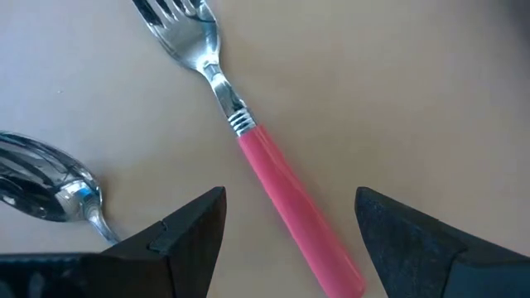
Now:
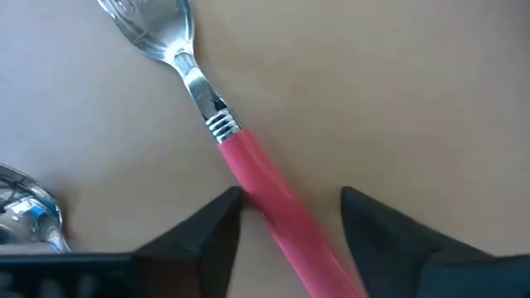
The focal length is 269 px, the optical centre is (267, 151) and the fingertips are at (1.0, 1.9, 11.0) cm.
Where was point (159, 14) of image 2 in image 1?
[191, 32]
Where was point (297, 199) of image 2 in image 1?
[304, 187]
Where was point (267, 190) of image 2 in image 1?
[278, 179]
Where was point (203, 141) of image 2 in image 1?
[224, 135]
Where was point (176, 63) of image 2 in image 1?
[205, 71]
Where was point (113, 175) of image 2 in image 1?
[148, 164]
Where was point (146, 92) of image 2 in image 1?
[178, 94]
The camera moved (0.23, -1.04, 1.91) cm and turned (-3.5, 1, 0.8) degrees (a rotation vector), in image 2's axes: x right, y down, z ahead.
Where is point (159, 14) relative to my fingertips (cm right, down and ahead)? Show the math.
Same point in image 1: (191, 32)
Lens distortion: small
Without the rotation = (191, 32) rotated by (3.5, -1, -0.8) degrees = (182, 12)
Parallax in x = 182 − 159 = 23 px
Pixels from centre = 182 − 267 = -85 px
Depth = (focal length × move right − pixels from centre × move ahead) ÷ parallax = (269 × 0.23 − (-85) × 1.91) ÷ 23 = (61.87 − (-162.35)) ÷ 23 = 224.22 ÷ 23 = 9.7 cm
Right of the camera = (x − centre x) × depth ÷ focal length = (159 − 267) × 9.7 ÷ 269 = -3.9 cm
Down from the camera = (y − centre y) × depth ÷ focal length = (14 − 151) × 9.7 ÷ 269 = -4.9 cm
Offset = (right, down, depth) − fingertips = (-3.9, -4.9, 9.7) − (1.0, 1.9, 11.0) = (-4.9, -6.8, -1.3) cm
Between the fingers? no
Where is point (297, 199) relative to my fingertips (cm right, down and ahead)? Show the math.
Same point in image 1: (304, 187)
Lens distortion: small
Without the rotation = (304, 187) rotated by (3.5, -1, -0.8) degrees = (299, 170)
Parallax in y = 170 − 199 = -29 px
Pixels from centre = 170 − 151 = 19 px
Depth = (focal length × move down − pixels from centre × move ahead) ÷ parallax = (269 × (-1.04) − 19 × 1.91) ÷ (-29) = (-279.76 − 36.29) ÷ (-29) = -316.05 ÷ (-29) = 10.9 cm
Right of the camera = (x − centre x) × depth ÷ focal length = (297 − 267) × 10.9 ÷ 269 = 1.2 cm
Down from the camera = (y − centre y) × depth ÷ focal length = (199 − 151) × 10.9 ÷ 269 = 1.9 cm
Offset = (right, down, depth) − fingertips = (1.2, 1.9, 10.9) − (1.0, 1.9, 11.0) = (0.2, 0.0, -0.1) cm
Between the fingers? yes
